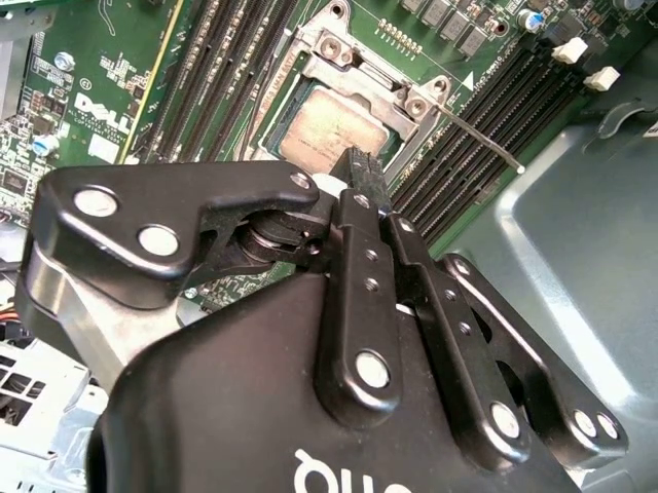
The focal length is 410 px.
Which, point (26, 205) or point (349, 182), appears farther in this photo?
point (26, 205)

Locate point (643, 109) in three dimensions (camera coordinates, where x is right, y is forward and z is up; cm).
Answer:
(13.1, 16.7, 5.6)

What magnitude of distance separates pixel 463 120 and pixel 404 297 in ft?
0.402

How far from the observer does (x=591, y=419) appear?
0.092m

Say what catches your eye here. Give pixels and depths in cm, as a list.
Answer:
- thin socket lever (483,138): 20.0 cm
- cpu (324,127): 19.2 cm

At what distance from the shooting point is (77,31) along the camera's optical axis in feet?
0.581

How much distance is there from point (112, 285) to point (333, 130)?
5.64 inches

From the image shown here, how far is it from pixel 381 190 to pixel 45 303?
109mm

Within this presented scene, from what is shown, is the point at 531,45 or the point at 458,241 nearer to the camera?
the point at 531,45

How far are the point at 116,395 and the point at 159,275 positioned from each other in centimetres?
2.0

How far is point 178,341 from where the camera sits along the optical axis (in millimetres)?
63

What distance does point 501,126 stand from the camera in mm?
197

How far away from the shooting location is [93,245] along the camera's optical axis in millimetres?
66

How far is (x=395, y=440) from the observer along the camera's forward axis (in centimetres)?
6.6

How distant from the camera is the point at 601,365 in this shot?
5.35 inches

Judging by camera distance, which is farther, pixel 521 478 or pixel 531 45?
pixel 531 45

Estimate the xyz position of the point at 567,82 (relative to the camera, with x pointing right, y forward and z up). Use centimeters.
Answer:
(10.5, 17.7, 7.1)

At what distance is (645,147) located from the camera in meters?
0.162
